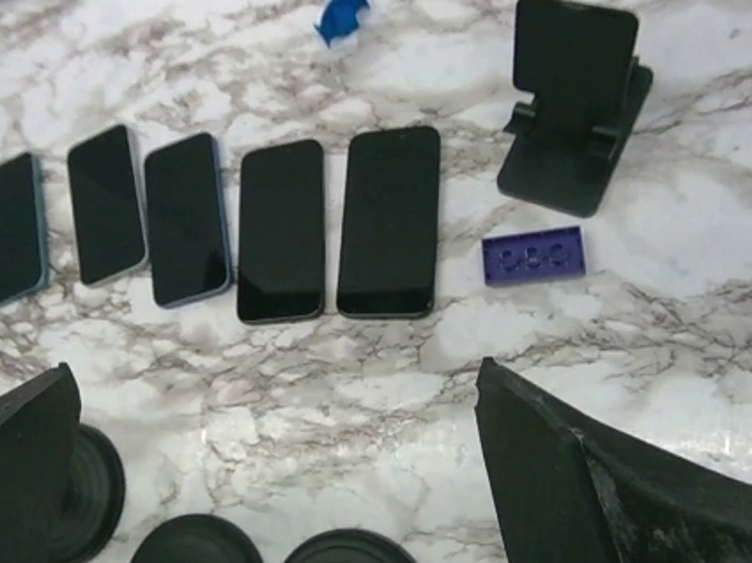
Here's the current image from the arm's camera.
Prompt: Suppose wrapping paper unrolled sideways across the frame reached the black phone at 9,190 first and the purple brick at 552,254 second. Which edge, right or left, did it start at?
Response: left

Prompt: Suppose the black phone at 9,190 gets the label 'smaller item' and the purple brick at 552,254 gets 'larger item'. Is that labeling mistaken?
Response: yes

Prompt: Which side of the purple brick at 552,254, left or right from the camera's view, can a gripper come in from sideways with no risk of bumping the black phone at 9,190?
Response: right

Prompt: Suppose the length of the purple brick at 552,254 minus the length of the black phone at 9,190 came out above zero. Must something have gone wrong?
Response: yes

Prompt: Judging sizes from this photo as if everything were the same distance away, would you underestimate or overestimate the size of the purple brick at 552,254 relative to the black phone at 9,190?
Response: overestimate

